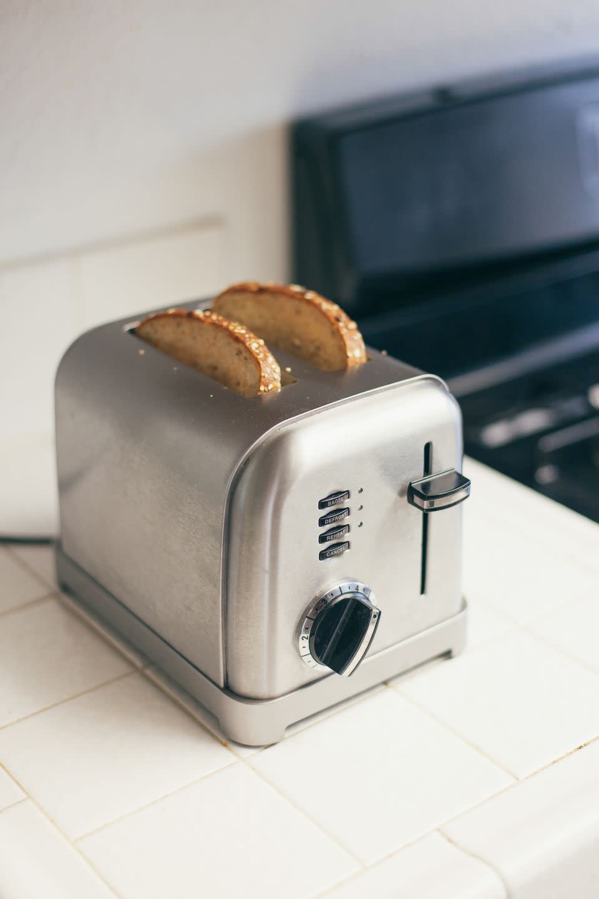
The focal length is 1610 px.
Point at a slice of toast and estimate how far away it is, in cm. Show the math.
Position in the image: (296, 323)
Edge pixels: (224, 292), (365, 353)
Apparent span = √((365 − 224)² + (353 − 292)²) = 154 px
Real span ≈ 9.6 cm
Distance from the camera = focal length × real span / apparent span = 1610 × 9.6 / 154 = 100.4 cm
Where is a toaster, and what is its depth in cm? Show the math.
Position in the image: (261, 525)
Edge pixels: (55, 435), (465, 611)
Apparent span = √((465 − 55)² + (611 − 435)²) = 446 px
Real span ≈ 25.9 cm
Distance from the camera = focal length × real span / apparent span = 1610 × 25.9 / 446 = 93.5 cm
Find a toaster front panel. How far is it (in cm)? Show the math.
Position in the image: (340, 530)
Edge pixels: (230, 687), (440, 382)
Apparent span = √((440 − 230)² + (687 − 382)²) = 370 px
Real span ≈ 21.1 cm
Distance from the camera = focal length × real span / apparent span = 1610 × 21.1 / 370 = 91.8 cm
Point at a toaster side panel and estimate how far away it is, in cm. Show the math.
Position in the image: (145, 490)
Edge pixels: (102, 331), (214, 682)
Apparent span = √((214 − 102)² + (682 − 331)²) = 368 px
Real span ≈ 22.0 cm
Distance from the camera = focal length × real span / apparent span = 1610 × 22.0 / 368 = 96.2 cm
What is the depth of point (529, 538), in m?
1.132
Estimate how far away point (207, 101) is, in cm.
123.1
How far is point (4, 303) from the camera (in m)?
1.204
